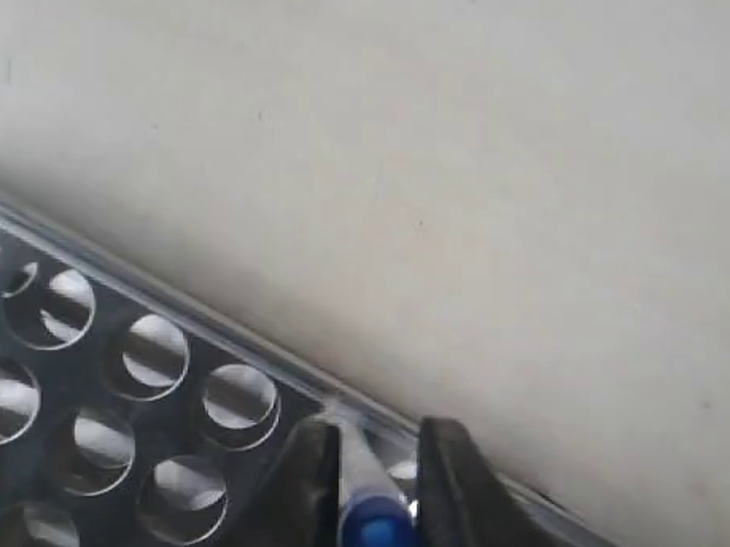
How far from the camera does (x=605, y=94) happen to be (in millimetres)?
297

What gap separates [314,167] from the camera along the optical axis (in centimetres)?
28.4

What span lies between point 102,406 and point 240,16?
153 mm

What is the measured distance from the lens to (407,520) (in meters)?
0.114

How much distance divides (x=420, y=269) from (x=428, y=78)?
0.071m

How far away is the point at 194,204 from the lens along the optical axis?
28.0 centimetres

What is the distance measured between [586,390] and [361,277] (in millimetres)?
95

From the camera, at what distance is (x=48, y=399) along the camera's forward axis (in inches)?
7.59

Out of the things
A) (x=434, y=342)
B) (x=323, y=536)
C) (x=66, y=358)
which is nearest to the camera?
(x=323, y=536)

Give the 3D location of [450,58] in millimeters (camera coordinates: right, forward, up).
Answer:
(32, 291, 80)

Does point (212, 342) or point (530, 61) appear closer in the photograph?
point (212, 342)

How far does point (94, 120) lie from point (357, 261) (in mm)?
104

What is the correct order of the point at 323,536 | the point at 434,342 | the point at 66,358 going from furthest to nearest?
the point at 434,342 → the point at 66,358 → the point at 323,536

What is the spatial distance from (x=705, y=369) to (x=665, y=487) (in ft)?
0.155

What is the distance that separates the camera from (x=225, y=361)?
0.196 metres

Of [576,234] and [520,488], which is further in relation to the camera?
[576,234]

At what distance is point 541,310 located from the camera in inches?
11.54

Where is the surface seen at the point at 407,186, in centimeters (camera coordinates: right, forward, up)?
(1.6, 28.8, 3.2)

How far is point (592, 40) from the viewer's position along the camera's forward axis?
297mm

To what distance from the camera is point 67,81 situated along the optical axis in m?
0.275

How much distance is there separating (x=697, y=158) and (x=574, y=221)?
55 millimetres

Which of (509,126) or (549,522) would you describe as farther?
(509,126)

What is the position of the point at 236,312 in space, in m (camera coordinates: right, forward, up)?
(-0.046, 0.281, -0.014)
